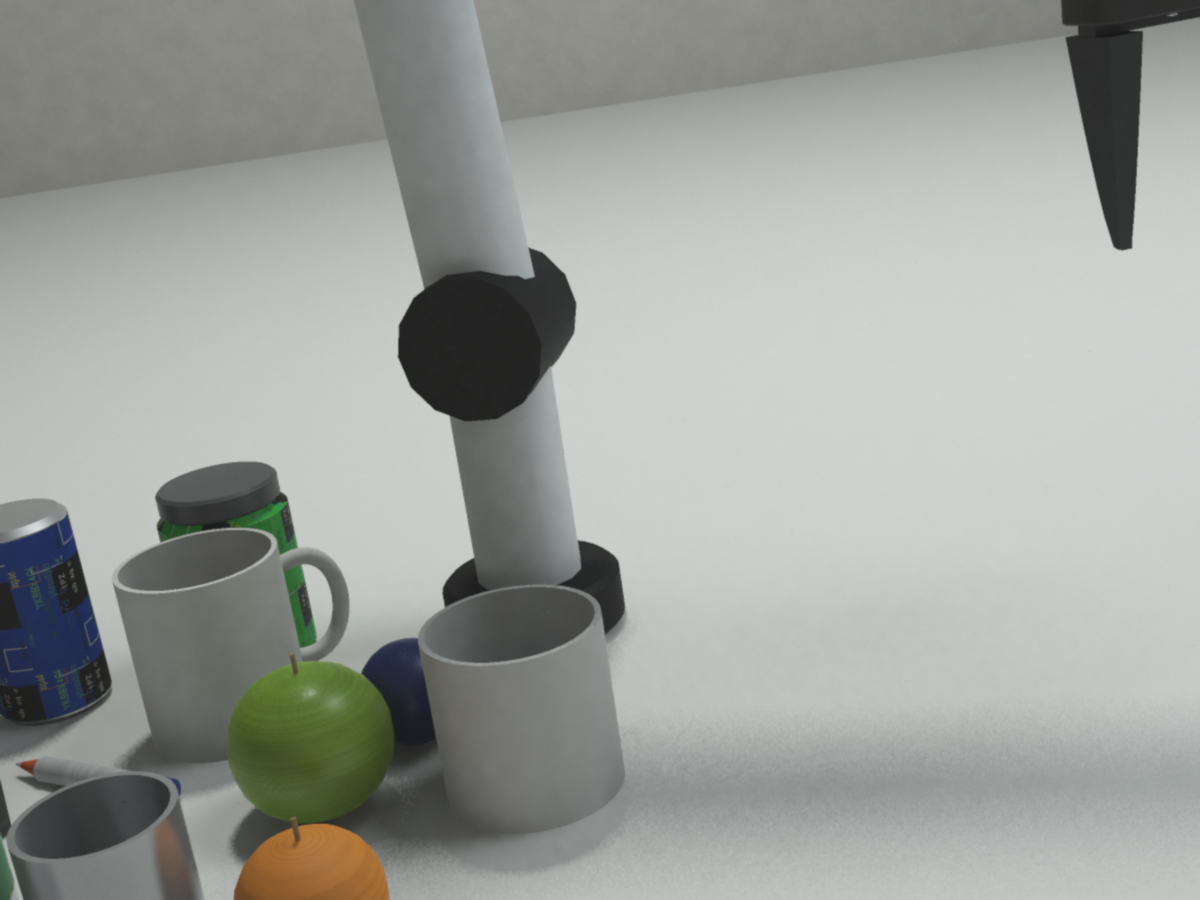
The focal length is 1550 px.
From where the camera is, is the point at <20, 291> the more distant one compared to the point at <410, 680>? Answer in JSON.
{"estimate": true}
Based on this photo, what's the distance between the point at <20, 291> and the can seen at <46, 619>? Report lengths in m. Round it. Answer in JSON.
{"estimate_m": 1.6}
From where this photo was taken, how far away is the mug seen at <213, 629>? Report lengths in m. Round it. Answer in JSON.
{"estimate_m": 0.8}
